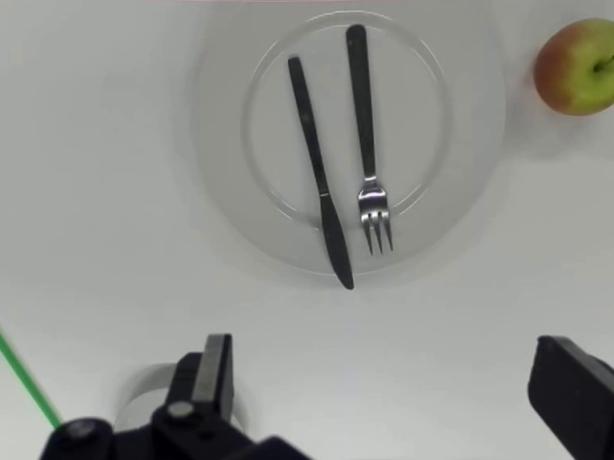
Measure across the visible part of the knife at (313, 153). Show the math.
Real size: about 20.1 cm
Edge pixels: (290, 58), (346, 287)
Size in pixels = sqrt((346 - 290)^2 + (287 - 58)^2) = 236 px
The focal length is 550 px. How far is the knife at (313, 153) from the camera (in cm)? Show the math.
Distance = focal length * real size / size in pixels = 550 * 20.1 / 236 = 46.8 cm
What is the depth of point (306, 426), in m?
0.59
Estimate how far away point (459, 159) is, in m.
0.47
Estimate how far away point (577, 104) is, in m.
0.41
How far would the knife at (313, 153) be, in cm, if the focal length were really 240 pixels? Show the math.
Distance = focal length * real size / size in pixels = 240 * 20.1 / 236 = 20.4 cm
